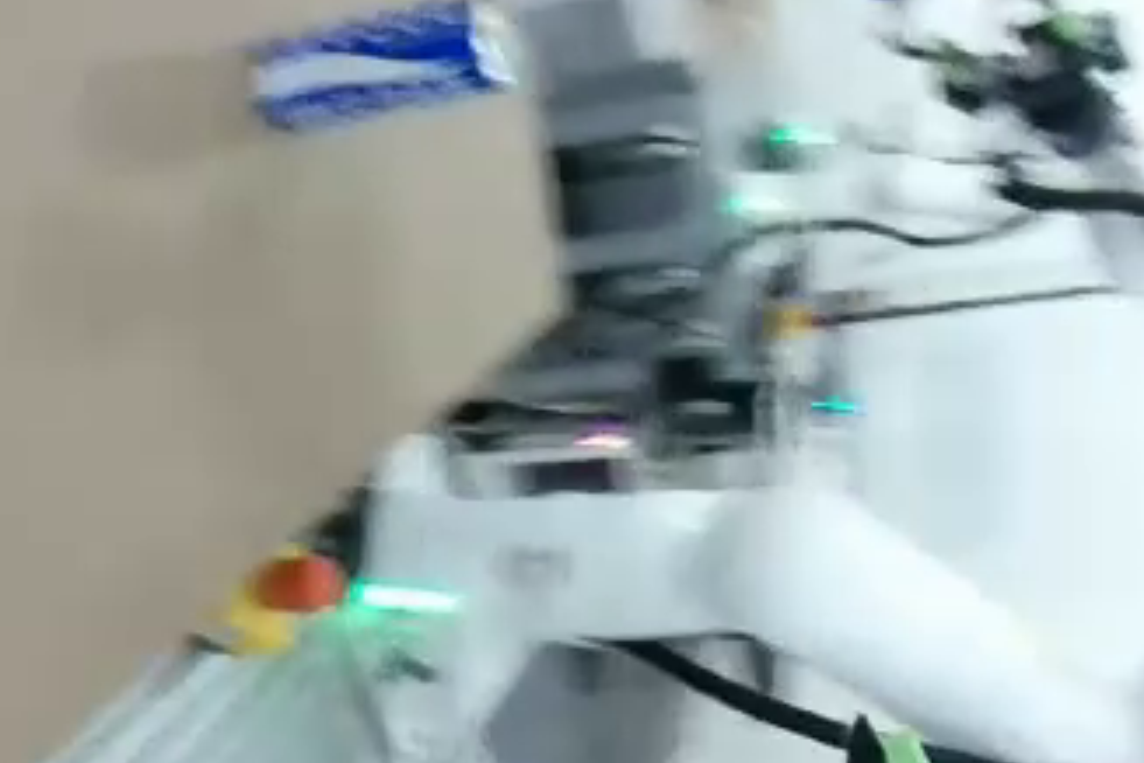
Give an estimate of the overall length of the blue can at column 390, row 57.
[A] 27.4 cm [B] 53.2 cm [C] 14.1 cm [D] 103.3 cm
C
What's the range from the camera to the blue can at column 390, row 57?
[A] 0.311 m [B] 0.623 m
B
